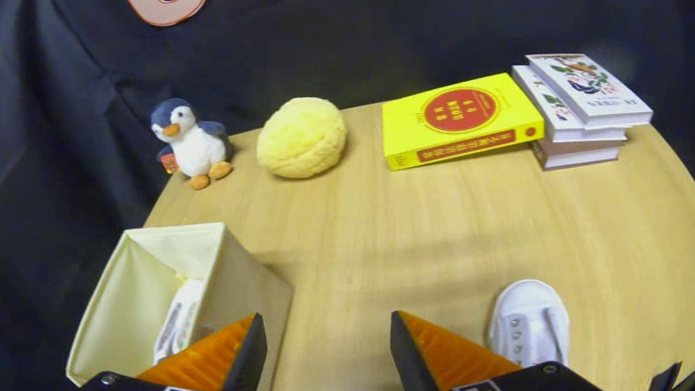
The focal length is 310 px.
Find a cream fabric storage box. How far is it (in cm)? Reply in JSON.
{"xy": [138, 285], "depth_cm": 35.8}
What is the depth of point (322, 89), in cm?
73.4
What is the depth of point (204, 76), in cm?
78.1
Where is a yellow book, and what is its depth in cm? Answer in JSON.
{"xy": [458, 121], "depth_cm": 45.1}
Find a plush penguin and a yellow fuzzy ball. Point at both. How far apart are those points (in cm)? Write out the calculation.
Plush penguin: at (191, 141), depth ≈ 61.4 cm
Yellow fuzzy ball: at (301, 138), depth ≈ 49.0 cm
Offset in the image plane ≈ 24.6 cm
Depth offset = 61.4 − 49.0 = 12.4 cm
Distance = √(offset in the image plane² + depth offset²) = √(24.6² + 12.4²) = 27.5 cm
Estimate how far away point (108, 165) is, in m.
0.88
